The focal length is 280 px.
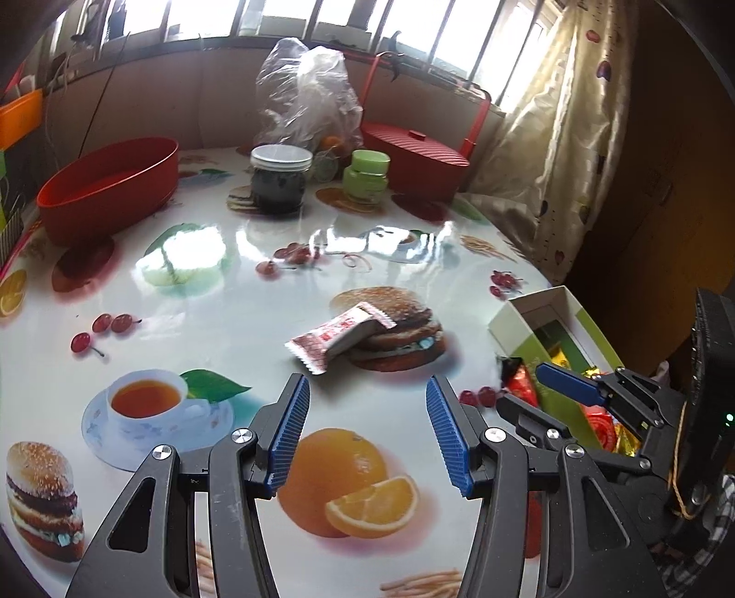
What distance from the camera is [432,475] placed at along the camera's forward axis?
14.9cm

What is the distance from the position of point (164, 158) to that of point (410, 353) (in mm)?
411

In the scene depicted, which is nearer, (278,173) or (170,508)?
(170,508)

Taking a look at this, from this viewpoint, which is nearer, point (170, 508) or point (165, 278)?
point (170, 508)

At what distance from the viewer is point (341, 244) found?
0.919 ft

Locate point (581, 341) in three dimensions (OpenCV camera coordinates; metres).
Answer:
(0.272, 0.040, 0.277)

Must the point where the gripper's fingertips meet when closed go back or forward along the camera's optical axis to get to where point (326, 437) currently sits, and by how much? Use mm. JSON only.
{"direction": "forward", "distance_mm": 21}

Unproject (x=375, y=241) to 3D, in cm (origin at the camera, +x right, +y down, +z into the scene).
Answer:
(1.1, -7.3, 29.9)

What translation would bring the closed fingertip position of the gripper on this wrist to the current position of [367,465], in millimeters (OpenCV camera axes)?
(2, 55, 15)

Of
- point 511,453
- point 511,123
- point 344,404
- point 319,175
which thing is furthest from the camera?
point 511,123

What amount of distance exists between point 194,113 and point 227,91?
0.072m

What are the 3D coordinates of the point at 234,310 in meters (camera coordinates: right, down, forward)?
(-0.095, 0.001, 0.191)

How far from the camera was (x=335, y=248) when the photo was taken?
0.272 meters

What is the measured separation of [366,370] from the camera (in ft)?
0.622

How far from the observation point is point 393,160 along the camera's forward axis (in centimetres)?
38.4

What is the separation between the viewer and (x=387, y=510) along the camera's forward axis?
12.9 centimetres

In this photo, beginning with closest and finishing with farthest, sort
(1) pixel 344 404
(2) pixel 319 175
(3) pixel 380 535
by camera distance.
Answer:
(3) pixel 380 535 < (1) pixel 344 404 < (2) pixel 319 175

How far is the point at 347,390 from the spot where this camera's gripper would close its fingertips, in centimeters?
5.0

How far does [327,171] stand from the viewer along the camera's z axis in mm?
370

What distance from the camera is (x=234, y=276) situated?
0.213m

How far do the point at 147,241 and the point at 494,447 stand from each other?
305mm

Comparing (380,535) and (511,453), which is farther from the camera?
(380,535)

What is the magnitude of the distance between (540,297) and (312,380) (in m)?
0.255

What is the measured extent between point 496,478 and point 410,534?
105 mm

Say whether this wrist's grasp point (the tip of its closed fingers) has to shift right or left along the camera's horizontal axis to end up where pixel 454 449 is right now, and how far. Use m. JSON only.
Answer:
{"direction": "right", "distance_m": 0.028}

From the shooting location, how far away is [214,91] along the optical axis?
33.3cm

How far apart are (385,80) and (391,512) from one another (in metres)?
0.658
